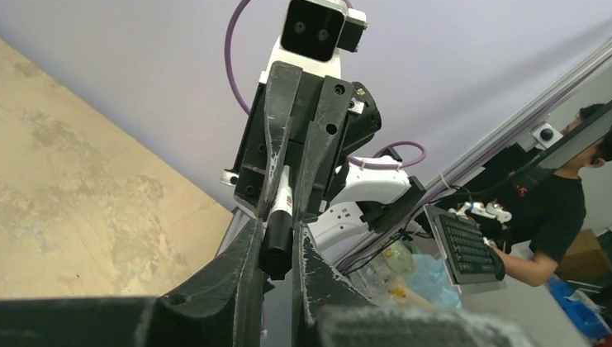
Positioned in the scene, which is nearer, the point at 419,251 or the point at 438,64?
the point at 438,64

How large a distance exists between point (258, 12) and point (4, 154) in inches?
20.46

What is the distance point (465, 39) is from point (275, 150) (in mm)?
618

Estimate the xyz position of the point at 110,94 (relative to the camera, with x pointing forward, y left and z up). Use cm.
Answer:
(80.6, 45.5, 18.3)

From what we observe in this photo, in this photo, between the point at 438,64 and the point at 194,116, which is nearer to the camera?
the point at 438,64

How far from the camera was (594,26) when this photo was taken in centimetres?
64.4

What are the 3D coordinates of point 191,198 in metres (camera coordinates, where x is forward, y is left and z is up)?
(0.831, 0.271, -0.059)

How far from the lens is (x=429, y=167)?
0.80m

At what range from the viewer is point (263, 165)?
0.25m

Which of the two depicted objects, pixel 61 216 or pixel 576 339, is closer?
pixel 61 216

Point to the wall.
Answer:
(149, 51)

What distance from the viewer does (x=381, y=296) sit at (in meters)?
1.06

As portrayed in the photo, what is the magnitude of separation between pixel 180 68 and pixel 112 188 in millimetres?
292

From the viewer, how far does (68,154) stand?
2.192 ft

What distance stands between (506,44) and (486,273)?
50.5cm

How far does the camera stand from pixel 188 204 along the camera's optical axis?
814 millimetres

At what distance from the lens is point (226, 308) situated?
0.06 metres

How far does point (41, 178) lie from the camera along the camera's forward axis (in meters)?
0.60
